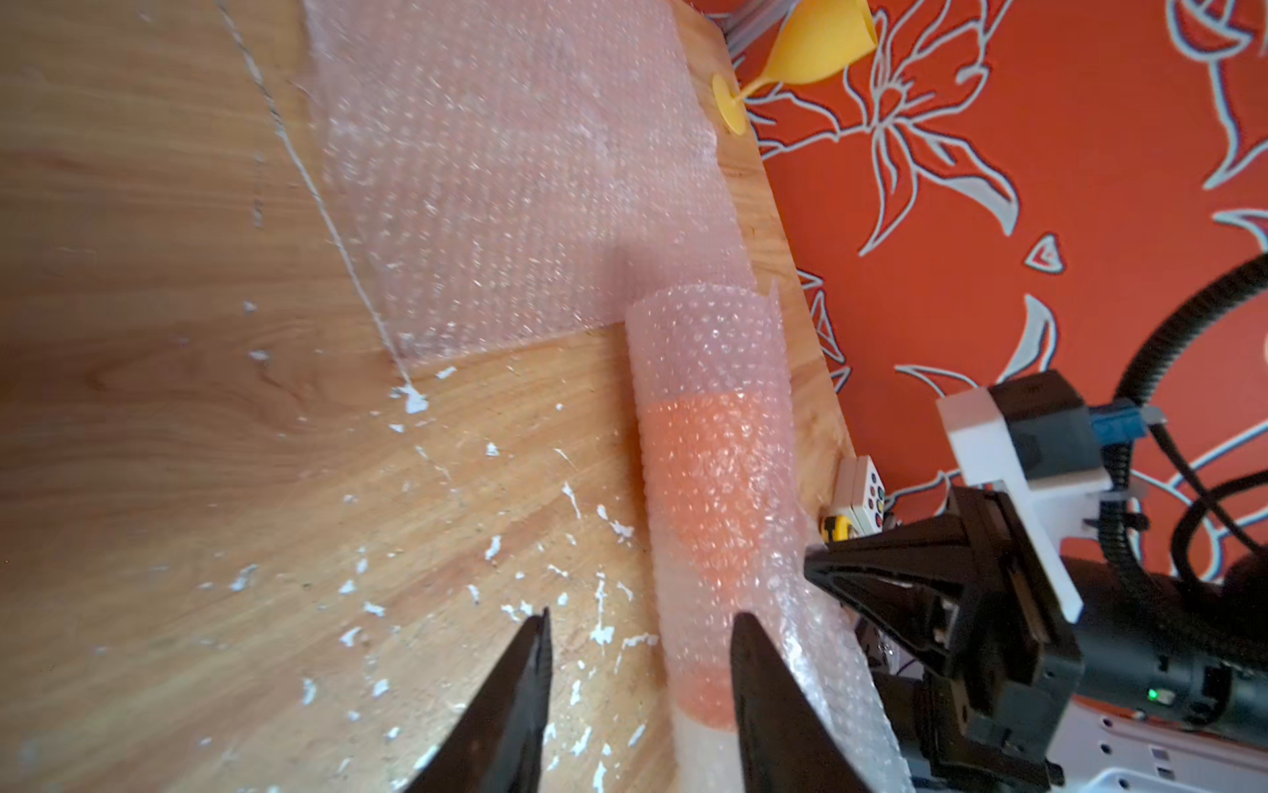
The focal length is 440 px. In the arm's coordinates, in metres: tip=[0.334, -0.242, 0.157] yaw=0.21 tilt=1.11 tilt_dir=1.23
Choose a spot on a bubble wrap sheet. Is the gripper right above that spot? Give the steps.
Bubble wrap sheet: pixel (733, 530)
Where the gripper would land: (399, 614)
Error right in the picture ≈ 0.146 m
Error up in the picture ≈ 0.035 m
Picture right, in the arm's axes = (cos(yaw), sin(yaw)) = (cos(0.21), sin(0.21)) = (0.978, 0.208)
Picture up, in the arm's axes = (-sin(yaw), cos(yaw)) = (-0.208, 0.978)
Move = error right × picture right + error up × picture up = 0.146 × (0.978, 0.208) + 0.035 × (-0.208, 0.978) = (0.136, 0.065) m
Goal = tip + move = (0.334, -0.242) + (0.136, 0.065) = (0.470, -0.177) m
Length of the move = √(0.136² + 0.065²) = 0.151 m
Lined up (within 0.02 m)? 0.151 ≥ 0.02, so no
